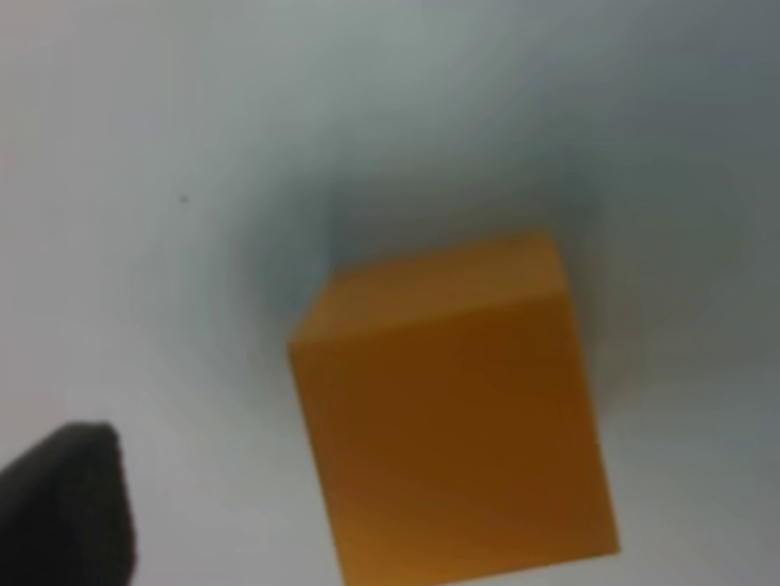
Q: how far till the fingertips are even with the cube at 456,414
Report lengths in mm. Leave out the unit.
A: 8
